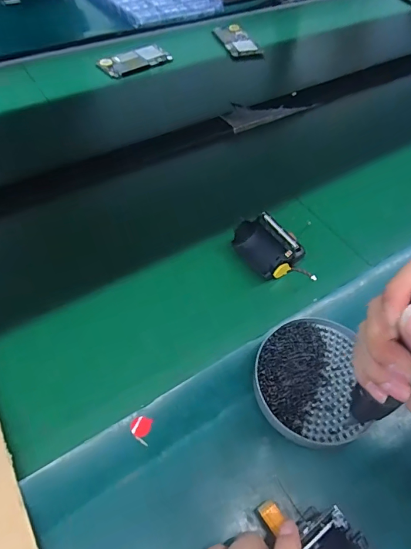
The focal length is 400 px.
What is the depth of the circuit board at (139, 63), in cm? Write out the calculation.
Opposite edges: (102, 71), (168, 52)
Physical size ~ 12.0 cm
Apparent size = sqrt((168 - 102)**2 + (71 - 52)**2) = 69 px
Distance = focal length * physical size / apparent size = 400 * 12.0 / 69 = 69.6 cm
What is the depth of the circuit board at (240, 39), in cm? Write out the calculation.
Opposite edges: (212, 30), (262, 54)
Physical size ~ 10.7 cm
Apparent size = sqrt((262 - 212)**2 + (54 - 30)**2) = 55 px
Distance = focal length * physical size / apparent size = 400 * 10.7 / 55 = 77.8 cm
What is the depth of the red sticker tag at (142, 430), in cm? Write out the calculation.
Opposite edges: (146, 416), (140, 443)
Physical size ~ 2.2 cm
Apparent size = sqrt((146 - 140)**2 + (443 - 416)**2) = 28 px
Distance = focal length * physical size / apparent size = 400 * 2.2 / 28 = 31.4 cm
